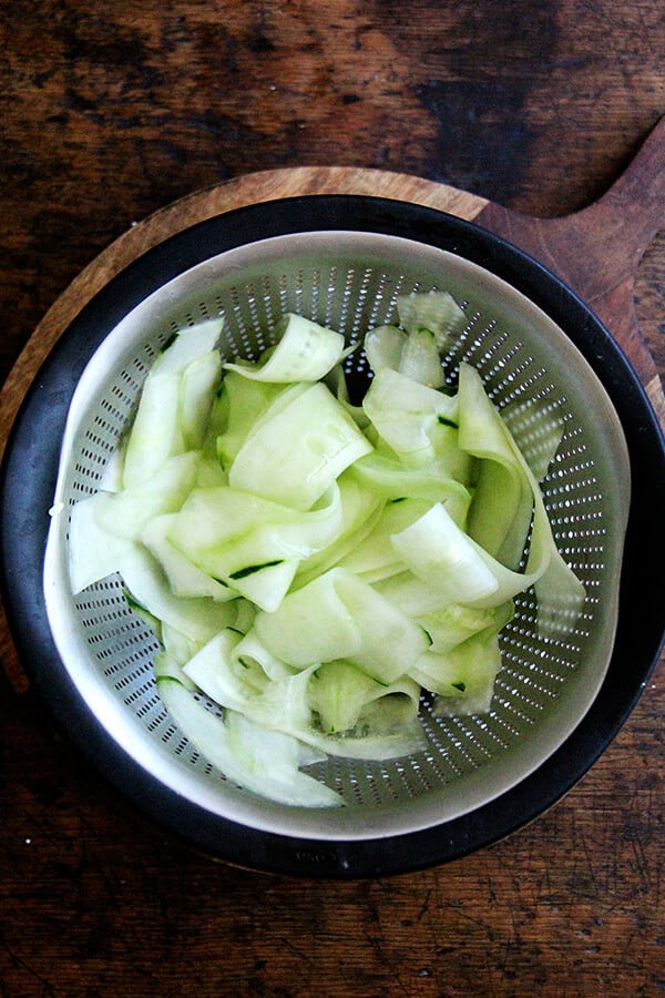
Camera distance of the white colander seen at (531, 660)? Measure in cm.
Looks like 57.6 centimeters.
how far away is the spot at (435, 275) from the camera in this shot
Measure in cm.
About 53.8 centimeters from the camera.
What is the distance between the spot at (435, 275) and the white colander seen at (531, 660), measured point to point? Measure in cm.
Estimated: 16.2 centimeters.
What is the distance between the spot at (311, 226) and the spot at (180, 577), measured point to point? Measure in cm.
Close to 14.6 centimeters.
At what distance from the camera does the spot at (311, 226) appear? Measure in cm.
Roughly 52.5 centimeters.
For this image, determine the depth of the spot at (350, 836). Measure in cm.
Somewhere near 52.7 centimeters.
